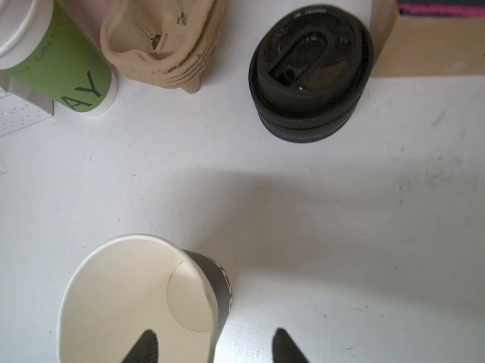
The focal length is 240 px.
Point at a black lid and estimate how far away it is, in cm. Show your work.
Pixel: (312, 59)
Edges: (257, 47), (358, 97)
Apparent size = sqrt((358 - 257)**2 + (97 - 47)**2) = 113 px
Physical size ~ 8.5 cm
Depth = focal length * physical size / apparent size = 240 * 8.5 / 113 = 18.1 cm
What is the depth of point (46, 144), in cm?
30.0
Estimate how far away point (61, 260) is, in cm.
26.7
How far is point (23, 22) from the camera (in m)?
0.175
